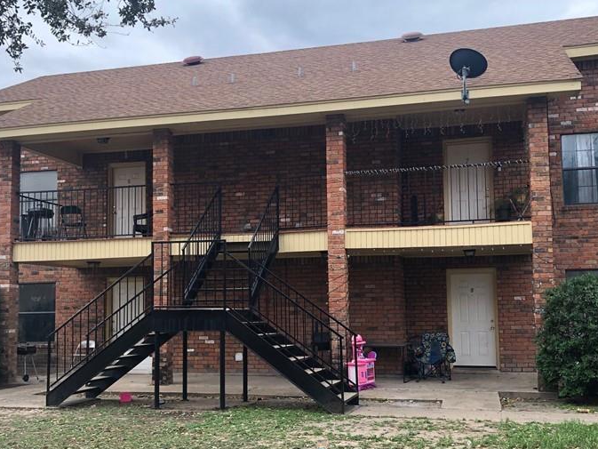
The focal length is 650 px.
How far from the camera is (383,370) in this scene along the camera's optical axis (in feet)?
44.4

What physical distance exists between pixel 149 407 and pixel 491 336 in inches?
295

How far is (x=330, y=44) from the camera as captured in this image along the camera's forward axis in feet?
55.5

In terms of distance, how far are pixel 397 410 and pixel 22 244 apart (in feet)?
27.1

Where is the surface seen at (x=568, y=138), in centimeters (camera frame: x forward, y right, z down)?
(1333, 544, -174)

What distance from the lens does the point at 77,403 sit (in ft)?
34.6

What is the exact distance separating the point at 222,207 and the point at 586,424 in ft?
29.4

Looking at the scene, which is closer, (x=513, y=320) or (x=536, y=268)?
(x=536, y=268)

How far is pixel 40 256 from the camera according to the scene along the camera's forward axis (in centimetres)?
1297

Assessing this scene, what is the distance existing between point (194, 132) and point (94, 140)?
8.02ft

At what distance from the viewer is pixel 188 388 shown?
39.4 feet

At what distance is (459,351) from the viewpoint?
13.9 meters

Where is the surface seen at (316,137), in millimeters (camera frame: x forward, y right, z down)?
(14391, 386, -1906)

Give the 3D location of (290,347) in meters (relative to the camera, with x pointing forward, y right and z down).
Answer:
(9.98, -0.14, 1.90)

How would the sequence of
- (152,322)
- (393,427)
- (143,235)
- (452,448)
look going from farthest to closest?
(143,235) → (152,322) → (393,427) → (452,448)

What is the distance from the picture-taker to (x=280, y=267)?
1460 centimetres

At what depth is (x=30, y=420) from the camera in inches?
356

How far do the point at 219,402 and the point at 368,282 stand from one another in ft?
15.1

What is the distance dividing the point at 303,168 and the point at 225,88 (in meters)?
2.39

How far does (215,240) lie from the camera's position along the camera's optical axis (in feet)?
37.4

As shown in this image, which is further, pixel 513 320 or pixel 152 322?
pixel 513 320

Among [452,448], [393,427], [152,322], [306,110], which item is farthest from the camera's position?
[306,110]

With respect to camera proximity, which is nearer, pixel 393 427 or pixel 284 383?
pixel 393 427
